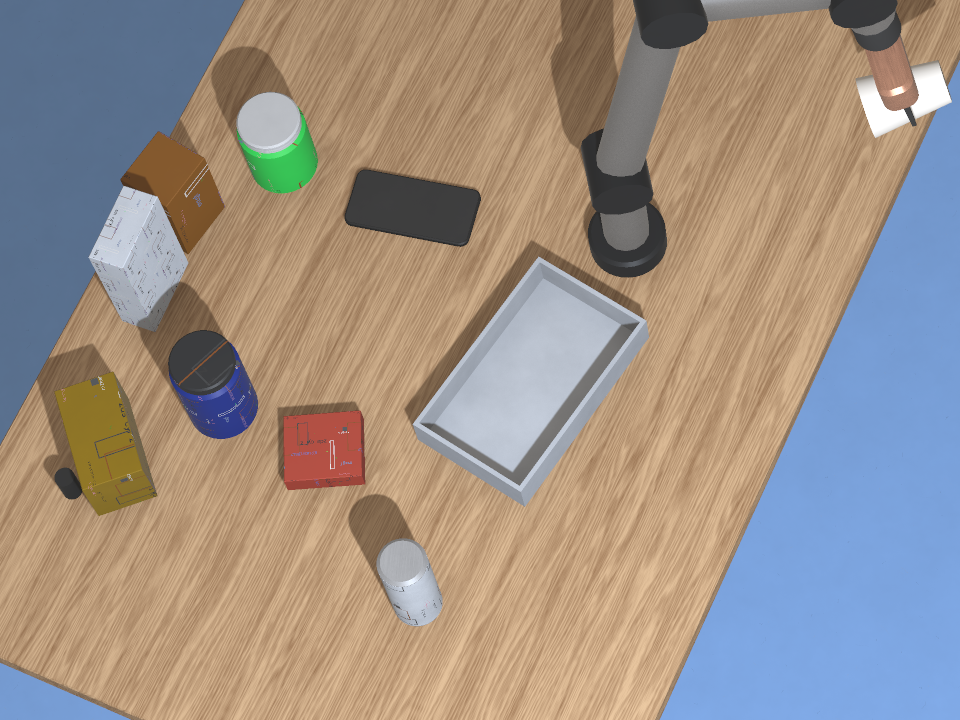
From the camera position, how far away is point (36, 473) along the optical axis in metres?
3.404

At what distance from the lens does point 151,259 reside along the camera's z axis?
11.073 ft

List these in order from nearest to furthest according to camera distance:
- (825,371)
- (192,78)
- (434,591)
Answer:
(434,591)
(825,371)
(192,78)

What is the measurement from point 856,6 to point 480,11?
70.4cm

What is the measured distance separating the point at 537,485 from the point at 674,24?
0.604m

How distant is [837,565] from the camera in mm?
4173

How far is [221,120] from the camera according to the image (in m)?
3.556

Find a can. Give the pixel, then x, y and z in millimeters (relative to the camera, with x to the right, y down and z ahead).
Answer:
(409,582), at (-72, 228, 3162)

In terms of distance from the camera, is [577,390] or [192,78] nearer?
[577,390]

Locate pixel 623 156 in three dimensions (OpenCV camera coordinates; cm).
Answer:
(14.8, -21.1, 319.4)

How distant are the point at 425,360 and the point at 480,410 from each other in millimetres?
89

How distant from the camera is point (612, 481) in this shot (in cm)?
332.3

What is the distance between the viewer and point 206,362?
3285mm

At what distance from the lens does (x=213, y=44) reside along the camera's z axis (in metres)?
4.611

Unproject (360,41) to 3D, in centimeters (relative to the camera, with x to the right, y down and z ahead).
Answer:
(-13.8, -36.9, 357.7)

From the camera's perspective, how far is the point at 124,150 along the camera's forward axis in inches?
179.36

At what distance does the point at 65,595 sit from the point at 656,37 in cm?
92.0

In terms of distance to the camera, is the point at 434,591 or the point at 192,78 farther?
the point at 192,78
